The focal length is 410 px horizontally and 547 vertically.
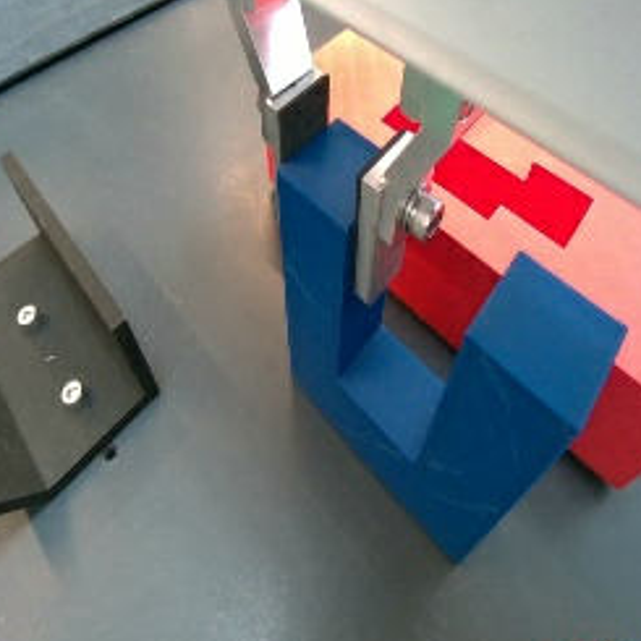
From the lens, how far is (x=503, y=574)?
0.563 feet

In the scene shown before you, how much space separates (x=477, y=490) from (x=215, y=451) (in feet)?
0.388

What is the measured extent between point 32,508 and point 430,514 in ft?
0.578

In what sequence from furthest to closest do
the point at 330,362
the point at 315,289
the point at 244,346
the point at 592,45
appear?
the point at 244,346, the point at 330,362, the point at 315,289, the point at 592,45

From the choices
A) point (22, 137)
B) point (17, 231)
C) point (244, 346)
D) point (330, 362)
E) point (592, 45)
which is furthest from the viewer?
point (22, 137)

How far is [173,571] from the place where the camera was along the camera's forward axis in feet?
0.558

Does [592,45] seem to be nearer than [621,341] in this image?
Yes

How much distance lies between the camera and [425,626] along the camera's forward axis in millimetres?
163

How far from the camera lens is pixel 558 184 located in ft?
0.670

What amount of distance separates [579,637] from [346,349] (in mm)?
126

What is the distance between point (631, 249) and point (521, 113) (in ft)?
0.502

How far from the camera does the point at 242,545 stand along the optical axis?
0.175m

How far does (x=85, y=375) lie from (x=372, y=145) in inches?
6.51

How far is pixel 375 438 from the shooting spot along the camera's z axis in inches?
6.96

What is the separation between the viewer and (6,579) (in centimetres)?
16.8

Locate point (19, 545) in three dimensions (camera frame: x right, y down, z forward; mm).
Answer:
(-131, 74, 174)

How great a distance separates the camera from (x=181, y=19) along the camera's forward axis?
0.378m

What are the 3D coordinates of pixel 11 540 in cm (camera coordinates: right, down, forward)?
(-13.5, 7.2, 17.5)

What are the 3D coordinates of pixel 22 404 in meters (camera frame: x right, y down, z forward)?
(-0.146, 0.031, 0.196)

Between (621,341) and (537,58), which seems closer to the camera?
(537,58)

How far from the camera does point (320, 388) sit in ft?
0.637
